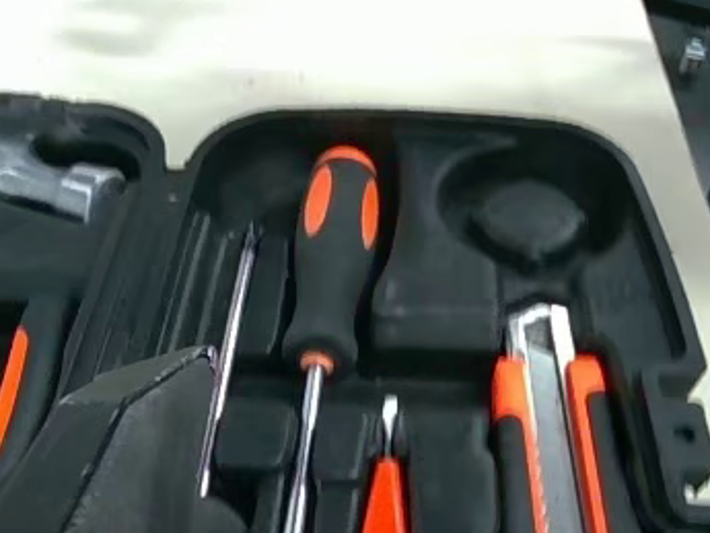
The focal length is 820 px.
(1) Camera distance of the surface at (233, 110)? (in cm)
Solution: approximately 30.1 cm
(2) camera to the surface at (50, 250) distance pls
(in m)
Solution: approximately 0.238 m
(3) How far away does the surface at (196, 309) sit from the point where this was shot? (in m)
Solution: approximately 0.229 m
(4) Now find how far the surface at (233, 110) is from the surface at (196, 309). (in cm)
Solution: approximately 9.9 cm
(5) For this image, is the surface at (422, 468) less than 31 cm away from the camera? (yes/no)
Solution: yes
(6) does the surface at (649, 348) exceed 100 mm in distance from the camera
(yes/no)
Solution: yes
